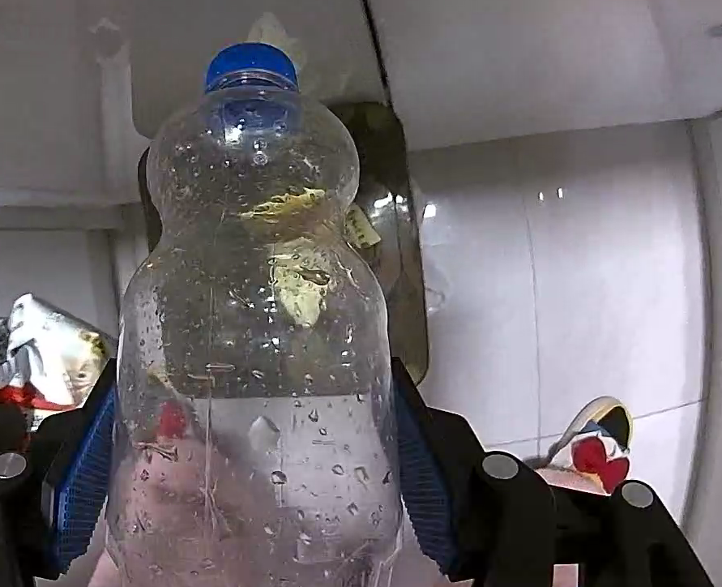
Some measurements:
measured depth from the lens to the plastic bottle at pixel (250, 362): 0.087 m.
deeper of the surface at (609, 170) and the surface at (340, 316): The surface at (609, 170).
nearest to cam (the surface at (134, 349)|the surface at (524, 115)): The surface at (134, 349).
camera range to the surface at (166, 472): 0.079 m.
